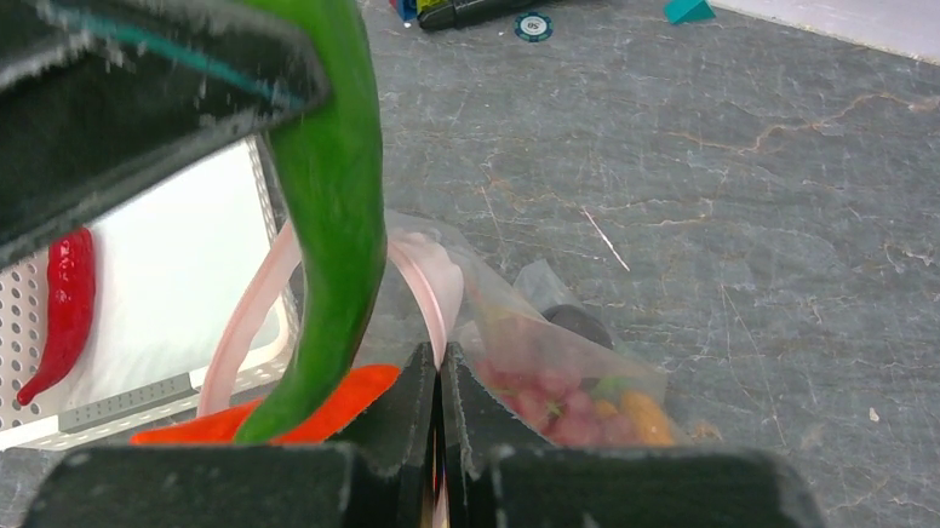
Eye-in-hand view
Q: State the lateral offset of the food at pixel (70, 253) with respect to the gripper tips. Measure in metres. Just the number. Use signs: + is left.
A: +0.304
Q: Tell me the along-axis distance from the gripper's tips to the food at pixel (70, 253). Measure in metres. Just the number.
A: 0.211
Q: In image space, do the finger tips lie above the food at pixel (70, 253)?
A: no
